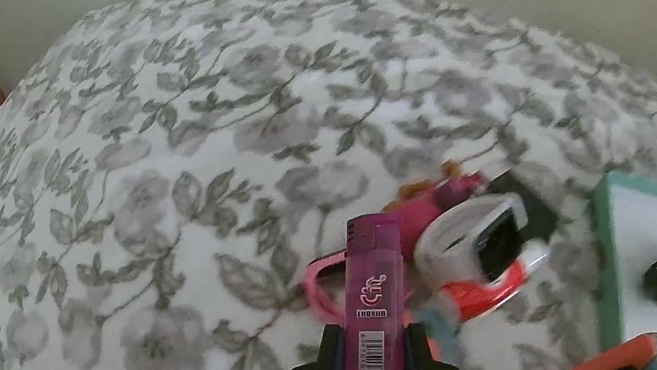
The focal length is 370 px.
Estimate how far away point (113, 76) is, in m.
0.35
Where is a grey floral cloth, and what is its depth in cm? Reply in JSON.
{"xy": [125, 236], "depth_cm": 25.2}
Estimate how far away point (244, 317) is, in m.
0.23
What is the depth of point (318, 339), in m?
0.22
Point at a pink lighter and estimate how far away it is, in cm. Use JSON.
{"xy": [372, 254], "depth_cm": 12.5}
